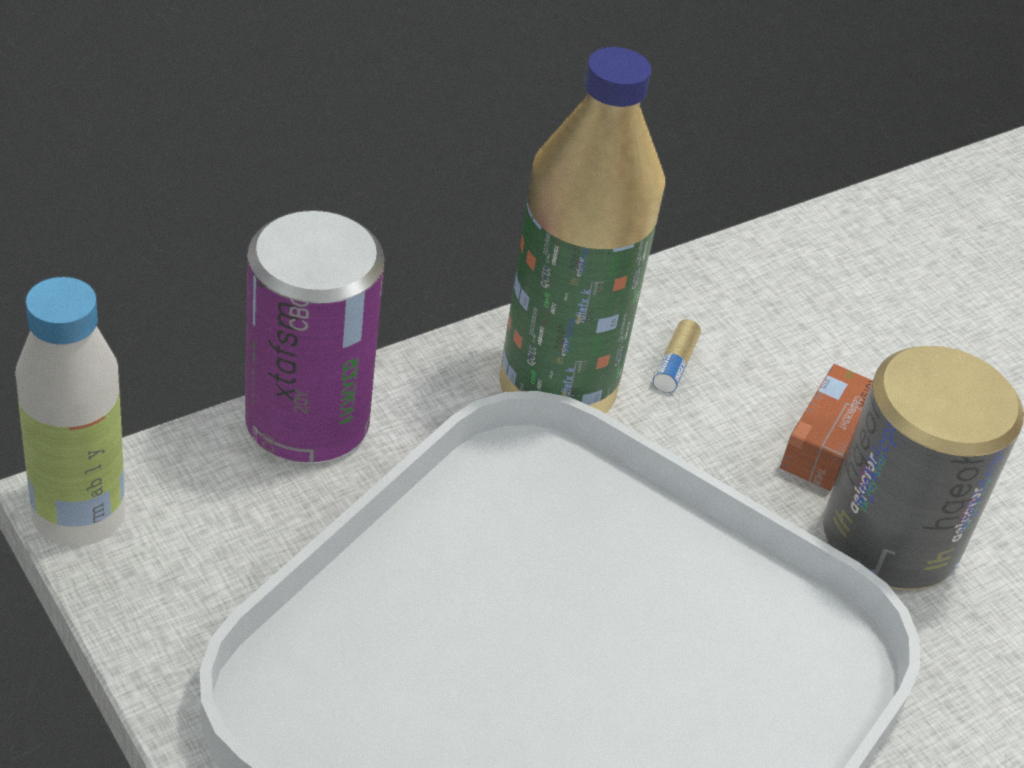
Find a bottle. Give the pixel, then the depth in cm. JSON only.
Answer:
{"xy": [70, 417], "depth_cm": 80.0}

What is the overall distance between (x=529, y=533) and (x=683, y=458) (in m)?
0.106

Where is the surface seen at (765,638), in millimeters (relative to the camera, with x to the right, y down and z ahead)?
(125, 126, 870)

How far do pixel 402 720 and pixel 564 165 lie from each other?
27.5 centimetres

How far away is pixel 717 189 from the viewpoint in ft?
8.808

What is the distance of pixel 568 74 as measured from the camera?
9.361 ft

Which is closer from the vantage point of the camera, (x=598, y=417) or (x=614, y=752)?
(x=614, y=752)

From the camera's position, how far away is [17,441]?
2.162m

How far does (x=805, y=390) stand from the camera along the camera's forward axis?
1.004m

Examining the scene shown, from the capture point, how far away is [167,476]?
90.2 centimetres

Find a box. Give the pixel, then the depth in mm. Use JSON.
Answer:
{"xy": [826, 428], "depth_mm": 944}

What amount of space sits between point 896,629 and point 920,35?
2.369m

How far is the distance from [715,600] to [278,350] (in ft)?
0.821

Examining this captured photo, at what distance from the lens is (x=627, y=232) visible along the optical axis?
869 mm

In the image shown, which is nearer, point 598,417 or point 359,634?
point 359,634

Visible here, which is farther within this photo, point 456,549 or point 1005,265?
point 1005,265

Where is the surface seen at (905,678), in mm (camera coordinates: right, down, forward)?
(186, 140, 836)

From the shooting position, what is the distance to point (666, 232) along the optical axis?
2597 millimetres

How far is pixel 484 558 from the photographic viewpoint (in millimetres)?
885
